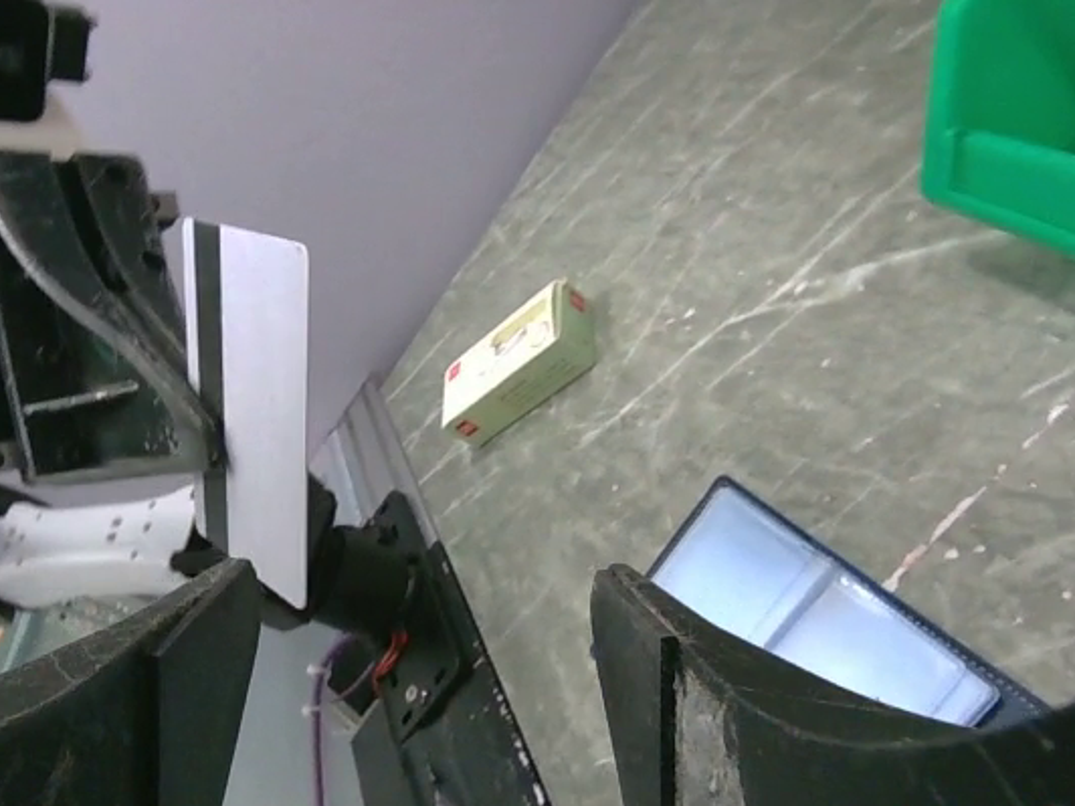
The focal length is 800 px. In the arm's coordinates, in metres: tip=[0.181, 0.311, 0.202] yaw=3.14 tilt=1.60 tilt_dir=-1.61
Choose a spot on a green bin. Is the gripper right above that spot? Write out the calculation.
Green bin: at (1003, 162)
Spot straight below the gripper: (940, 799)
Error right in the image ≈ 0.115 m
Error up in the image ≈ 0.162 m
Image right, in the arm's axes = (cos(yaw), sin(yaw)) = (cos(3.14), sin(3.14)) = (-1.000, 0.002)
Image up, in the arm's axes = (-sin(yaw), cos(yaw)) = (-0.002, -1.000)
Move = error right × image right + error up × image up = 0.115 × (-1.000, 0.002) + 0.162 × (-0.002, -1.000) = (-0.115, -0.162) m
Target = tip + move = (0.181, 0.311) + (-0.115, -0.162) = (0.066, 0.149) m
Distance to move = √((-0.115)² + (-0.162)²) = 0.199 m
Lined up (within 0.02 m)? 0.199 ≥ 0.02, so no
